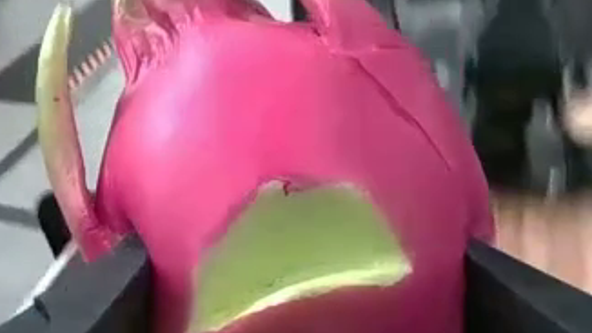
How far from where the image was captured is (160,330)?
0.292 ft

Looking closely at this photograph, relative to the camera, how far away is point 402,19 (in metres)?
2.47

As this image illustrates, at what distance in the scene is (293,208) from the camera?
0.09 m

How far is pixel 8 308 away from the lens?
5.250ft

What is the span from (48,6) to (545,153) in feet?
11.01

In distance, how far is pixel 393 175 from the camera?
0.10 m

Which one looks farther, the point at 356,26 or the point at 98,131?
the point at 98,131

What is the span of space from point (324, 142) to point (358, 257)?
19 millimetres

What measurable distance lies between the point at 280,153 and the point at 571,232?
1.740 ft

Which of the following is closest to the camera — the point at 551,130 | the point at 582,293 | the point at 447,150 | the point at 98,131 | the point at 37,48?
the point at 582,293

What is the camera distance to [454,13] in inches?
92.44

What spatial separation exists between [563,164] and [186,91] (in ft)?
1.84

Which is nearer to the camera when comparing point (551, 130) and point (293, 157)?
point (293, 157)

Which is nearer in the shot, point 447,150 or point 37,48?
point 447,150

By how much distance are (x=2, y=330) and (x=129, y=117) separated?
5.1cm

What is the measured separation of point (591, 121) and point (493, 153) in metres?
0.10

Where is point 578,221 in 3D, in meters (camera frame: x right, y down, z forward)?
(0.262, 0.051, 0.564)

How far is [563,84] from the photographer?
547 millimetres

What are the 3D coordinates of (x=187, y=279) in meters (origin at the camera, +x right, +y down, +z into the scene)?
(-0.016, 0.017, 0.088)

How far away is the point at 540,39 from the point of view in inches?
20.33

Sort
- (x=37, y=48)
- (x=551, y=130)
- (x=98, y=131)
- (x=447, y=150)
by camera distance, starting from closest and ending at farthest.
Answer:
(x=447, y=150) < (x=551, y=130) < (x=98, y=131) < (x=37, y=48)

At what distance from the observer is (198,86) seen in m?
0.10

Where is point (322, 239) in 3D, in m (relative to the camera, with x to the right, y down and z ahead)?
(0.004, 0.011, 0.089)
